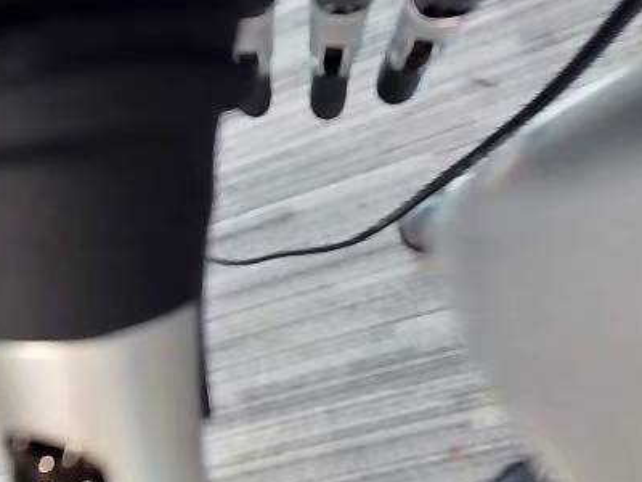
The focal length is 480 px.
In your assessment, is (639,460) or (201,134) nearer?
(201,134)

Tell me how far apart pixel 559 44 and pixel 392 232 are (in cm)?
30.6

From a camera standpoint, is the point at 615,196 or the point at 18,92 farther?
the point at 615,196

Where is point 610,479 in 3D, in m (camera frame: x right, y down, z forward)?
(0.110, 0.092, 0.206)

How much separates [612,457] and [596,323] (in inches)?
2.15

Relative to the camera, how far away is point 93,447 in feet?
0.192

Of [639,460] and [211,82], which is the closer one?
[211,82]

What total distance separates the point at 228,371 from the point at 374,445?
0.192 m

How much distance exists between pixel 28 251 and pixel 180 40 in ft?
0.097

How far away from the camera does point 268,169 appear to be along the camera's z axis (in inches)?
25.06

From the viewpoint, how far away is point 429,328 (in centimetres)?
59.8

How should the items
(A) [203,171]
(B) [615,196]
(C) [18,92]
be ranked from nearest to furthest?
(C) [18,92] < (A) [203,171] < (B) [615,196]

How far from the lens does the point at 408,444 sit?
0.581 metres

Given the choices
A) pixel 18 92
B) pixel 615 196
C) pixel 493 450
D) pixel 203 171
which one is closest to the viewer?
pixel 18 92

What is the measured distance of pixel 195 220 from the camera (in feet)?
0.209

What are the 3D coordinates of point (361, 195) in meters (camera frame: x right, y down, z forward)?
(0.051, -0.058, 0.625)

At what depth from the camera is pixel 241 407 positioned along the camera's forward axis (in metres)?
0.596

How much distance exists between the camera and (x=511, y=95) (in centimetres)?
62.6

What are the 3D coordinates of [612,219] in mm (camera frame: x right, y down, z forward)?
(97, -8, 178)

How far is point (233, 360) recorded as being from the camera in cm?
60.4

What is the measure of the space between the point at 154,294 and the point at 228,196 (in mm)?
589

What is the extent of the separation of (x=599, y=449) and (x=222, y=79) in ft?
0.706

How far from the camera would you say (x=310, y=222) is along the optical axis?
62.4 cm
